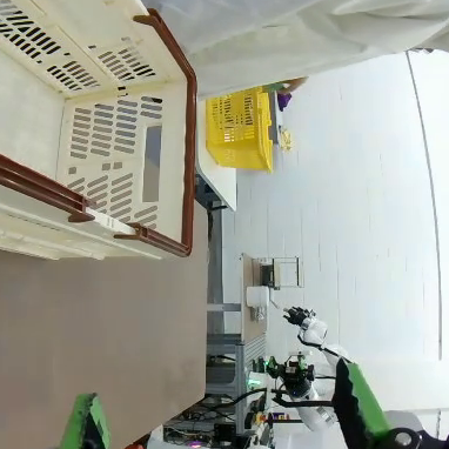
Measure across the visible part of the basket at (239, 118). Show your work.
Physical span ~ 21.1 cm
Edge pixels: (207, 129), (268, 129)
Apparent span = 268 - 207 = 61 px
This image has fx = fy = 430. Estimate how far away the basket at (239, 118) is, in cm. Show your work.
Distance = focal length * physical span / apparent span = 430 * 21.1 / 61 = 148.7 cm
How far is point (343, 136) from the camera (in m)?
4.402
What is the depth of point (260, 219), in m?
4.673
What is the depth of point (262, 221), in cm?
465.6
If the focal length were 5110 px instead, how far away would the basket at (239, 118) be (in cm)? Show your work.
Distance = focal length * physical span / apparent span = 5110 * 21.1 / 61 = 1767.6 cm
